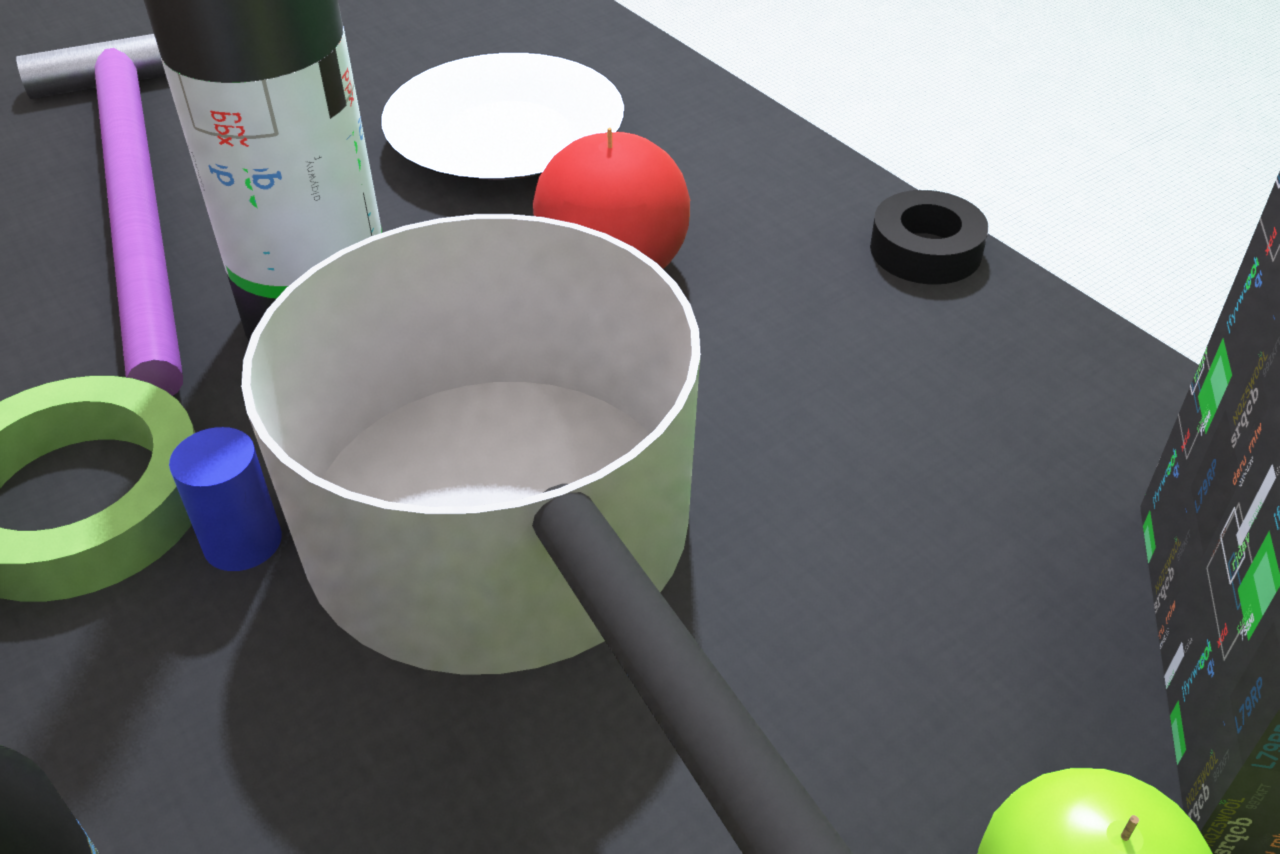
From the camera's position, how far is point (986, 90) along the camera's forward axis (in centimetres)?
249.8

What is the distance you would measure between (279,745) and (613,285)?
0.225 m

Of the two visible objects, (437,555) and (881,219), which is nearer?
(437,555)

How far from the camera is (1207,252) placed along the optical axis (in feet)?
6.883

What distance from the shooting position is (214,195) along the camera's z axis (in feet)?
1.764

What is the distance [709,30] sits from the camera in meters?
2.695

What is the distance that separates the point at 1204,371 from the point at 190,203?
0.534m

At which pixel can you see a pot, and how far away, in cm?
(499, 414), 56.3 cm

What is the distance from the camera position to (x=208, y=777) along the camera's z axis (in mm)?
436

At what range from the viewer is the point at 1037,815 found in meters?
0.361

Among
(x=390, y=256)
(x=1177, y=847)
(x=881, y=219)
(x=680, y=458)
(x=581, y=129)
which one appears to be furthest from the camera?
(x=581, y=129)

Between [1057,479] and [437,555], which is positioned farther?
[1057,479]

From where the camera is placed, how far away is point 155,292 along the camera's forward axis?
1.966 ft

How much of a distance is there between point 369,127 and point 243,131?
0.254m

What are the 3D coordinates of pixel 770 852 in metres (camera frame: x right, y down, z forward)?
(0.031, 0.100, 0.289)

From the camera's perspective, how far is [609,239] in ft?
1.659

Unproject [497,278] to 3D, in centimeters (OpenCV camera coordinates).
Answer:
(-6.3, -6.5, 53.8)

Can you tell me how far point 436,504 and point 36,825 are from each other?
0.266m
